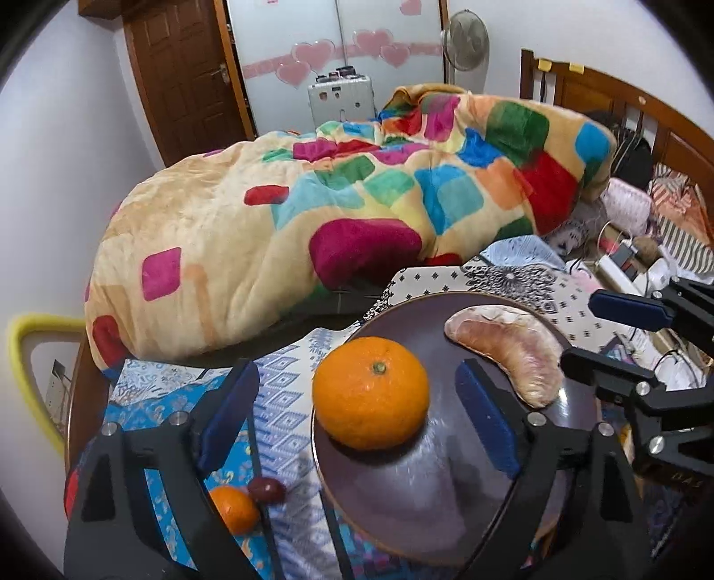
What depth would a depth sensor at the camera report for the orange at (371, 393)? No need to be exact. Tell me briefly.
Roughly 0.13 metres.
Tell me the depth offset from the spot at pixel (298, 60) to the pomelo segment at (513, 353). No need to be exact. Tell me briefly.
Roughly -1.12 metres.
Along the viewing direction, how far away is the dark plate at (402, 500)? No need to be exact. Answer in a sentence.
I'd estimate 0.12 metres.
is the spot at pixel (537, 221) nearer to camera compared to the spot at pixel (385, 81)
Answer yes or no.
Yes.
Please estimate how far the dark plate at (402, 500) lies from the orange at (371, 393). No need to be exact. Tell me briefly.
About 0.08 metres, straight-line.
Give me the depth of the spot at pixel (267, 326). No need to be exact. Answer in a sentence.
That's 0.35 metres.
